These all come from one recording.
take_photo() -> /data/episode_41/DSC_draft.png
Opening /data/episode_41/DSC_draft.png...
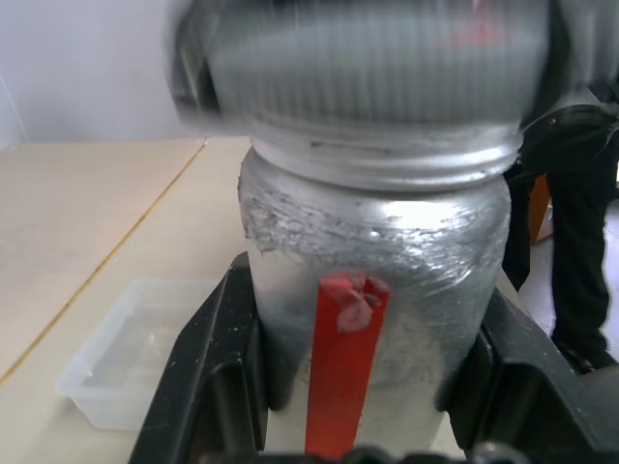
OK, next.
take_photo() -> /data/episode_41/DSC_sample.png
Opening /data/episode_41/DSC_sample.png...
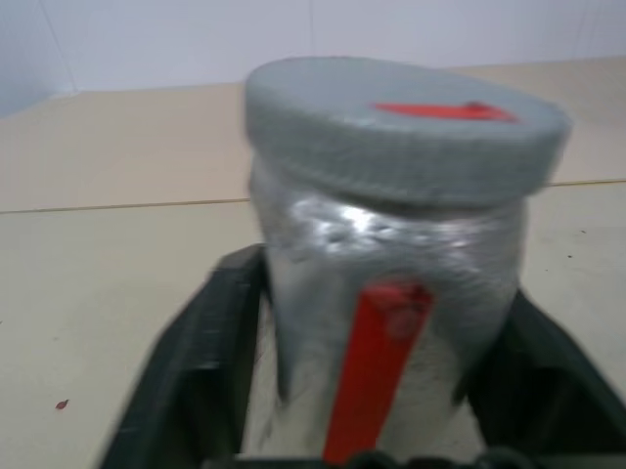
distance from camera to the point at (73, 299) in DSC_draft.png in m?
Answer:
0.341m from the camera.
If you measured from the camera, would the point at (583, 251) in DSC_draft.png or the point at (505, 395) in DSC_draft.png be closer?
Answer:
The point at (505, 395) in DSC_draft.png is nearer.
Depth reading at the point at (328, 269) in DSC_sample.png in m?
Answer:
The point at (328, 269) in DSC_sample.png sits about 0.058m away.
